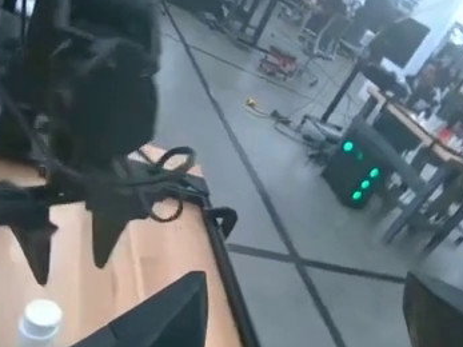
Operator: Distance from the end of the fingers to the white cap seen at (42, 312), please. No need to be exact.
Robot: Approx. 17 inches.
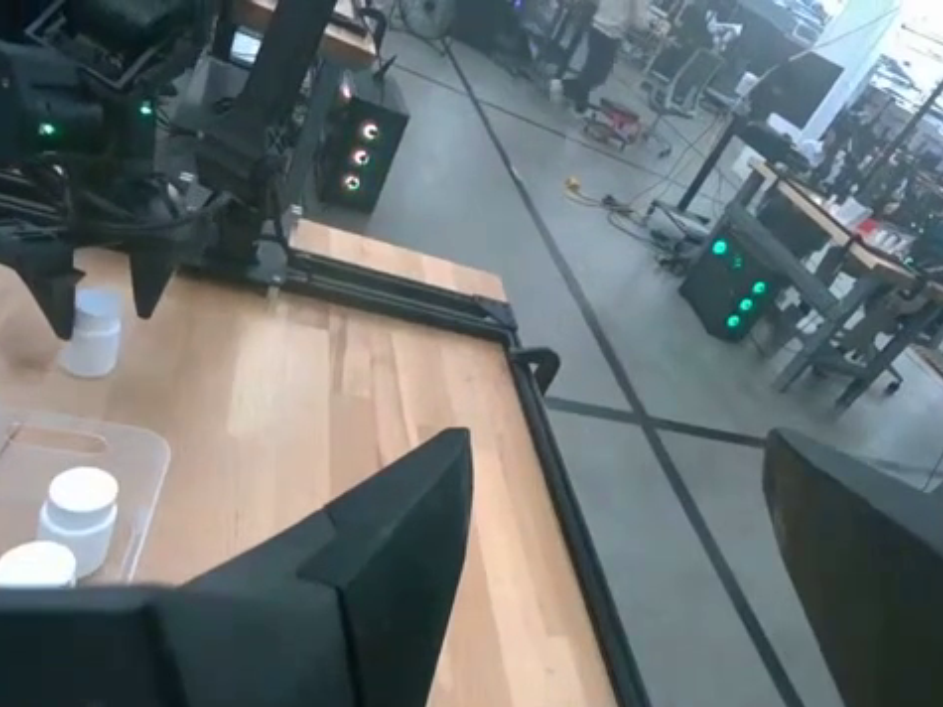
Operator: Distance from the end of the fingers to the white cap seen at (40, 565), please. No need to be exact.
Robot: Approx. 15 inches.
